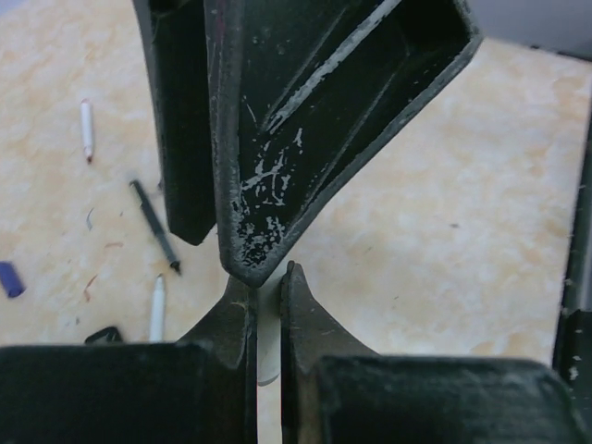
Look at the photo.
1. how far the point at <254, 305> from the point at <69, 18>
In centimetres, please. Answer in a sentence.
The distance of the point at <254, 305> from the point at <69, 18> is about 57.3 centimeters.
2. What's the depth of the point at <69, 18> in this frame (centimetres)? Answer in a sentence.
In camera coordinates, the point at <69, 18> has a depth of 50.5 centimeters.
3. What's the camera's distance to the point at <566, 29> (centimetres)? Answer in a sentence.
The distance from the camera to the point at <566, 29> is 51.3 centimeters.
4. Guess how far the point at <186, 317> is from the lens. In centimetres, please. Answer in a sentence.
Judging by eye, the point at <186, 317> is 28.7 centimeters from the camera.
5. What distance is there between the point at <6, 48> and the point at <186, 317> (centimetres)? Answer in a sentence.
The direct distance between the point at <6, 48> and the point at <186, 317> works out to 43.9 centimeters.
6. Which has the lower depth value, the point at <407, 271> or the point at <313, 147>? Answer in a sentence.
Of the point at <407, 271> and the point at <313, 147>, the lower depth value goes to the point at <313, 147>.
